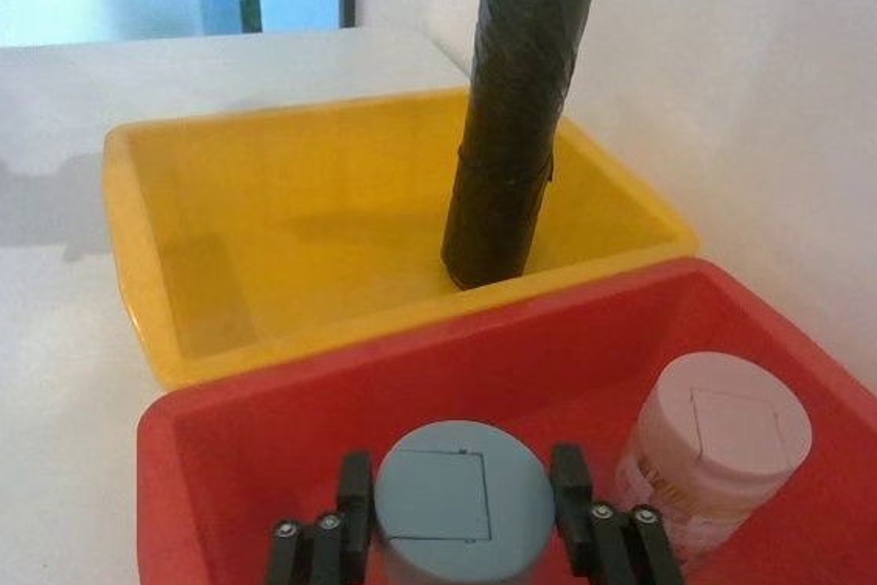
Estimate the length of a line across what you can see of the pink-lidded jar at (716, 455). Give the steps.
Actual span ≈ 4.7 cm
Opposite edges: (651, 392), (764, 501)
Span in the image = √((764 − 651)² + (501 − 392)²) = 157 px
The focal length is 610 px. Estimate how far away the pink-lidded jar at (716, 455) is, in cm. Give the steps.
Depth = focal length × actual span / span in the image = 610 × 4.7 / 157 = 18.3 cm
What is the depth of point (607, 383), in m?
0.29
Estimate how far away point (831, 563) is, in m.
0.23
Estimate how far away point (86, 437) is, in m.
0.26
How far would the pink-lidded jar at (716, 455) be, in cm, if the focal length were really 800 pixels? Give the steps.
Depth = focal length × actual span / span in the image = 800 × 4.7 / 157 = 23.9 cm
